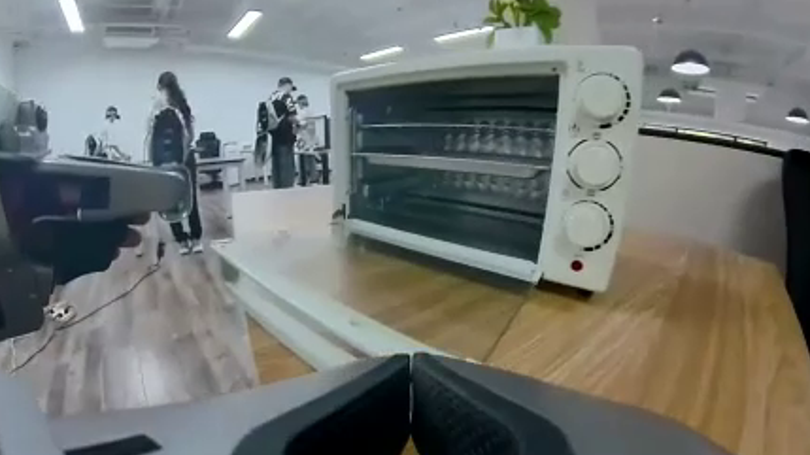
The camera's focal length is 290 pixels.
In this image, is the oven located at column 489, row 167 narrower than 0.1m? No
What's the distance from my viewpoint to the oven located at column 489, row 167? 335mm
